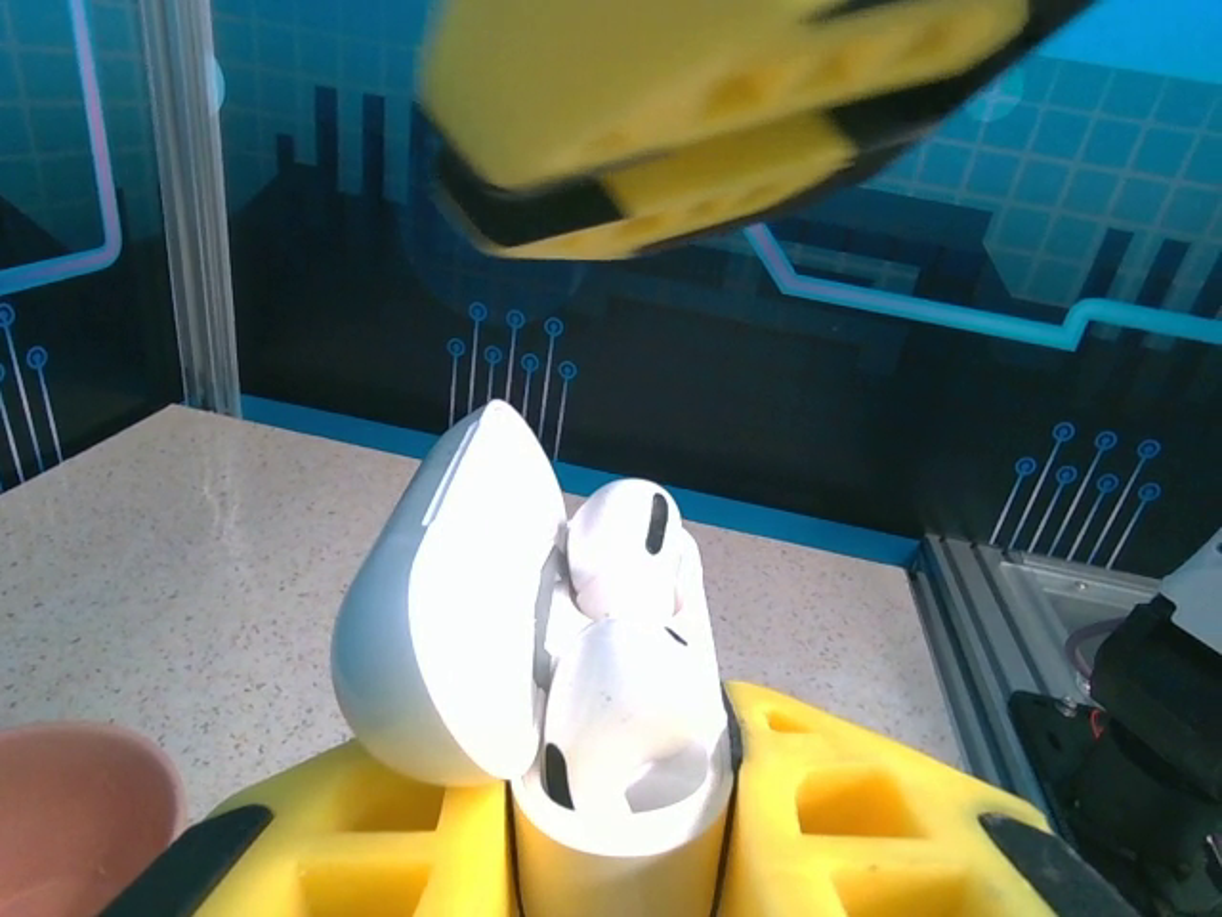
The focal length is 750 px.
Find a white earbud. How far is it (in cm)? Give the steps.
Position in the image: (625, 545)
Edge pixels: (566, 548), (680, 552)
Apparent span = sqrt((680 - 566)**2 + (552 - 548)**2) = 114 px
Real span ~ 1.3 cm
Depth = focal length * real span / apparent span = 750 * 1.3 / 114 = 8.6 cm
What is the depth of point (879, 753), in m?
0.071
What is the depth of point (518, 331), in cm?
69.7
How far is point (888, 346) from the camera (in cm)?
64.3
